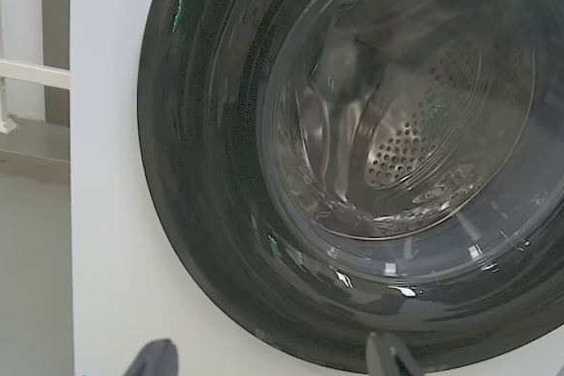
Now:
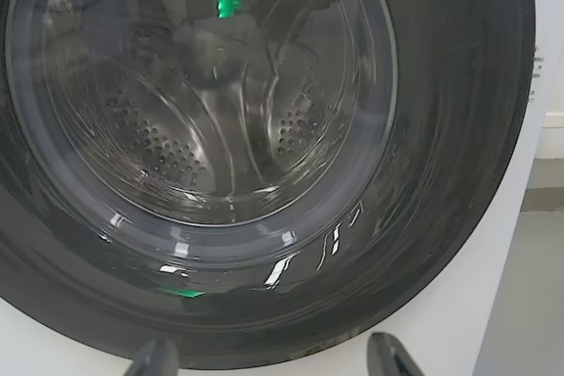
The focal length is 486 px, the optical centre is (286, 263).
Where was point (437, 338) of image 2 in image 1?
[515, 375]
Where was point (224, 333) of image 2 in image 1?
[366, 338]
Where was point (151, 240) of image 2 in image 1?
[317, 240]
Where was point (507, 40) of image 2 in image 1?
out of view
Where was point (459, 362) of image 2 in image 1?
out of view
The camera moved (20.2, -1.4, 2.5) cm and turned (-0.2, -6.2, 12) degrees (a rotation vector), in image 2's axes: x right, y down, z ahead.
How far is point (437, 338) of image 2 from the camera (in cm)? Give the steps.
Match in image 1: (515, 375)
Lens distortion: small
Without the rotation = (515, 375) rotated by (0.2, 6.2, -12) degrees = (602, 321)
Parallax in x = 602 − 437 = 165 px
Pixels from centre = 602 − 286 = 316 px
Depth = (focal length × move right − pixels from centre × move ahead) ÷ parallax = (486 × 20.2 − 316 × 2.5) ÷ 165 = (9817.2 − 790) ÷ 165 = 9027.2 ÷ 165 = 54.7 cm
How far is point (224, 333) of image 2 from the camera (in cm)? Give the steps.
Match in image 1: (366, 338)
Lens distortion: small
Without the rotation = (366, 338) rotated by (0.2, 6.2, -12) degrees = (435, 314)
Parallax in x = 435 − 224 = 211 px
Pixels from centre = 435 − 286 = 149 px
Depth = (focal length × move right − pixels from centre × move ahead) ÷ parallax = (486 × 20.2 − 149 × 2.5) ÷ 211 = (9817.2 − 372.5) ÷ 211 = 9444.7 ÷ 211 = 44.8 cm
